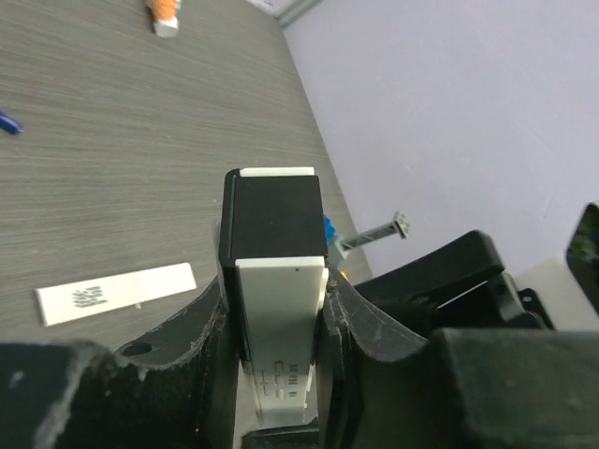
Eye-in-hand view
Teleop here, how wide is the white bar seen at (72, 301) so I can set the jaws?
27 millimeters
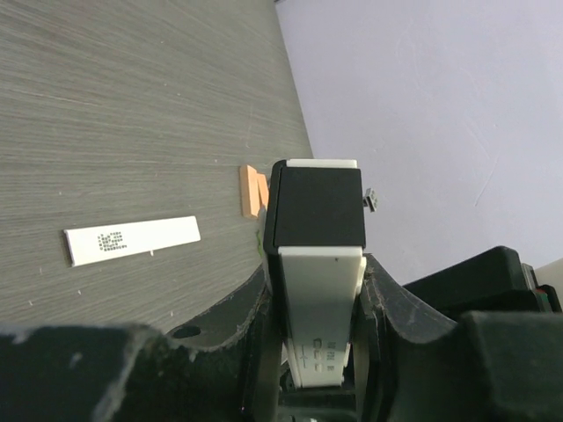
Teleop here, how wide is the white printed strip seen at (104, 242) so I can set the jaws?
28 millimeters
